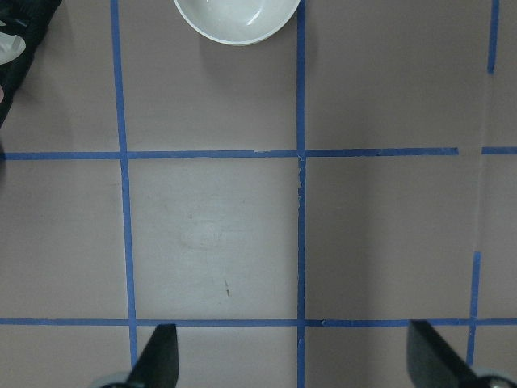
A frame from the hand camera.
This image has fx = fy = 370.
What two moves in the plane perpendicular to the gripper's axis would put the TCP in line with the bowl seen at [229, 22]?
5.5 cm left, 24.0 cm up
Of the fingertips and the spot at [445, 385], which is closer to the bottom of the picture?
The spot at [445, 385]
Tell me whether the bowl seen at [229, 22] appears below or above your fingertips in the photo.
Above
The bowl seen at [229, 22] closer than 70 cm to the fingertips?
Yes
